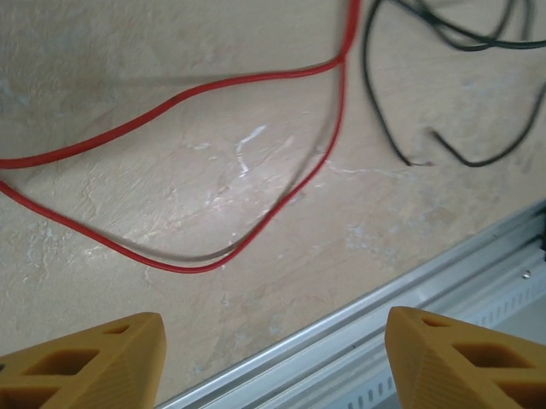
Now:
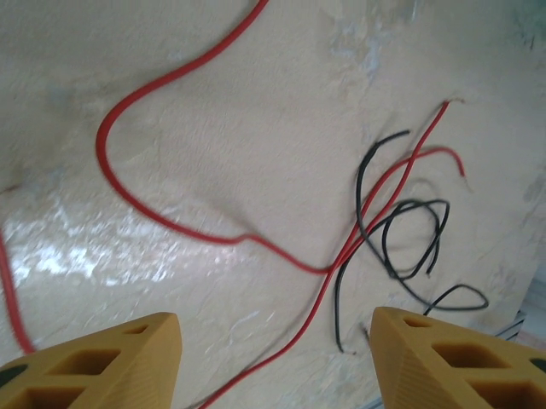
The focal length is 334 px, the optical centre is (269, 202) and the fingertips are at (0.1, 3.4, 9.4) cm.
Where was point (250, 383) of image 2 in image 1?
[295, 216]
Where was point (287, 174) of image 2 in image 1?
out of view
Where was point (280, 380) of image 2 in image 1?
[336, 210]
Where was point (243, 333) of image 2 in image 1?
[256, 155]
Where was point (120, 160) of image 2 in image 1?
out of view
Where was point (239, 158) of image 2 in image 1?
out of view
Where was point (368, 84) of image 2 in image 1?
out of view
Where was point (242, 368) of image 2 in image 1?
[276, 198]
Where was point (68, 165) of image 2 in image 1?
out of view
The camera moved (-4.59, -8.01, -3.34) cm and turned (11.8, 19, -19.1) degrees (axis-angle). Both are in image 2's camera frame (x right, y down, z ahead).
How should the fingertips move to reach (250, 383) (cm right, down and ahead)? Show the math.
In image 1: (295, 216)
Lens distortion: small
Corrected for the turn = (295, 216) rotated by (-11.8, -19, 19.1) degrees = (164, 277)
Parallax in y = 277 - 383 = -106 px
Pixels from centre = 277 - 202 = 75 px
Depth = (focal length · move down - pixels from centre · move ahead) / parallax = (334 · (-8.01) - 75 · (-3.34)) / (-106) = (-2675.34 - (-250.5)) / (-106) = -2424.84 / (-106) = 22.9 cm
Right of the camera ≈ -1.3 cm
Down from the camera ≈ 12.6 cm
Offset = (right, down, depth) - fingertips = (-1.3, 12.6, 22.9) - (0.1, 3.4, 9.4) = (-1.4, 9.2, 13.5) cm
Between the fingers? no
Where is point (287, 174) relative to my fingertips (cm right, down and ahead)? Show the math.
In image 1: out of view, so can't triangulate
Depth ≈ 18.2 cm
Right of the camera = (x - centre x) · depth / focal length = (287 - 269) · 18.2 / 334 = 1.0 cm
Down from the camera = (y - centre y) · depth / focal length = (174 - 202) · 18.2 / 334 = -1.5 cm
Offset = (right, down, depth) - fingertips = (1.0, -1.5, 18.2) - (0.1, 3.4, 9.4) = (0.9, -4.9, 8.8) cm
Between the fingers? no
